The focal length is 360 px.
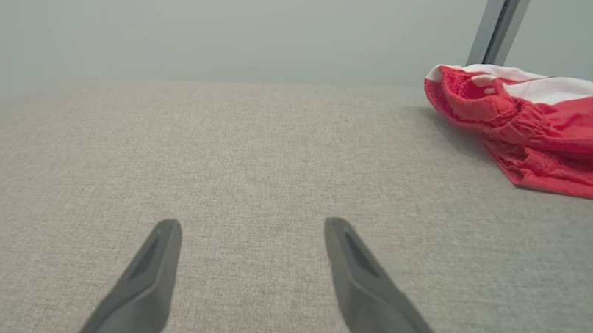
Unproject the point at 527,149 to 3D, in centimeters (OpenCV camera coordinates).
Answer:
(15.3, -1.1, 25.5)

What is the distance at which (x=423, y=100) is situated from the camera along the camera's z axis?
380 mm

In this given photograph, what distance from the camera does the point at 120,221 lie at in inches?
8.30

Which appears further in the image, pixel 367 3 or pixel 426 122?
pixel 367 3

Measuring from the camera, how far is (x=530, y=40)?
2.231 feet

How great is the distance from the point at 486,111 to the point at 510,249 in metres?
0.10

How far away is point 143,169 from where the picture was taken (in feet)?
0.84

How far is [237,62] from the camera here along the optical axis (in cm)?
67.0

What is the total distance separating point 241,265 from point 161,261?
11.4cm

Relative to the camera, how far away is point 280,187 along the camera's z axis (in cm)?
24.3

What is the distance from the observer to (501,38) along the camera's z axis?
678 mm

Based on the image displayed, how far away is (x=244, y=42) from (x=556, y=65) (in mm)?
569

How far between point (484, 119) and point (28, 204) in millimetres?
317

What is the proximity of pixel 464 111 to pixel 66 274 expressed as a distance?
0.28 meters

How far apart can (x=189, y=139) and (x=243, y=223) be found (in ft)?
0.36

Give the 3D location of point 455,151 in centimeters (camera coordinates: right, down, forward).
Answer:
(12.1, -1.1, 29.1)

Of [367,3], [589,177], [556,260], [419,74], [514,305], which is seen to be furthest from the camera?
[419,74]

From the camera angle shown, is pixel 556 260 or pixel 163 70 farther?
pixel 163 70

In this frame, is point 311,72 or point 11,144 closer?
point 11,144

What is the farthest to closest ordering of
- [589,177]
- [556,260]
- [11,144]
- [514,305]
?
[11,144], [589,177], [556,260], [514,305]

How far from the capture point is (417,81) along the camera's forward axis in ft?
2.33

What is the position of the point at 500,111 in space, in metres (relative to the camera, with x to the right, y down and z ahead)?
(0.135, -0.036, 0.256)

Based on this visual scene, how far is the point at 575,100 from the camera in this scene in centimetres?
32.1
